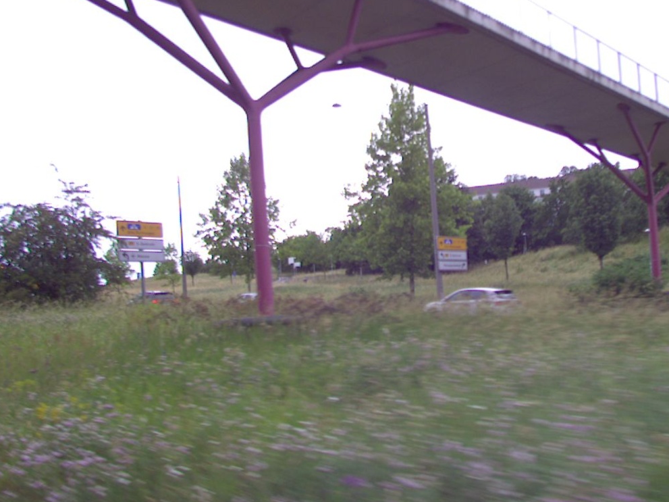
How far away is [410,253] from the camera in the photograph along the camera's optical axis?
40.9 metres

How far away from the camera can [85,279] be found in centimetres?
3149

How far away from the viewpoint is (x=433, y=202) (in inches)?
1506

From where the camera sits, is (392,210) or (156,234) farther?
(392,210)

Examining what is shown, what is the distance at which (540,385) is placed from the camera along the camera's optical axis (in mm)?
5771

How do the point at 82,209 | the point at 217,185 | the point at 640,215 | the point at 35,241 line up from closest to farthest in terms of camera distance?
the point at 35,241
the point at 82,209
the point at 217,185
the point at 640,215

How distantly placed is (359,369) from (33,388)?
3.94 metres

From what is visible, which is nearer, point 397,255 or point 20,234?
point 20,234

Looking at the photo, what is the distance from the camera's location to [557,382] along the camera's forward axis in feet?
17.4

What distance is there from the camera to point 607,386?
4984 mm

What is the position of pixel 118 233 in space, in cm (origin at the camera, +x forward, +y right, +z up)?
(3092, -920, 69)

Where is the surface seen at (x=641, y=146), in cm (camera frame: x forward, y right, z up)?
(2471, 1177, 392)

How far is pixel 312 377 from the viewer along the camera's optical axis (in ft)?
22.2

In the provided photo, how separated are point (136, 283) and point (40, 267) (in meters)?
3.80

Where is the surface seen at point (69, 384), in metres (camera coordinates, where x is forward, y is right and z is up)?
(8.33, -3.06, -1.54)

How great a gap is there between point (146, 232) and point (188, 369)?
80.3ft

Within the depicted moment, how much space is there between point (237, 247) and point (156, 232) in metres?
22.2

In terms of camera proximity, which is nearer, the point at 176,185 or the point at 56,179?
the point at 56,179

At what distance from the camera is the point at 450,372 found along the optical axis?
22.2 feet

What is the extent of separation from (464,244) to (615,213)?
16760mm

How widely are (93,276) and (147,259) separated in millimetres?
3200

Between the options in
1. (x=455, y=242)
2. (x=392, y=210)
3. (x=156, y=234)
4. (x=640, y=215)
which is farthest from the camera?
(x=640, y=215)

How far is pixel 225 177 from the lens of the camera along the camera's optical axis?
55.9 m
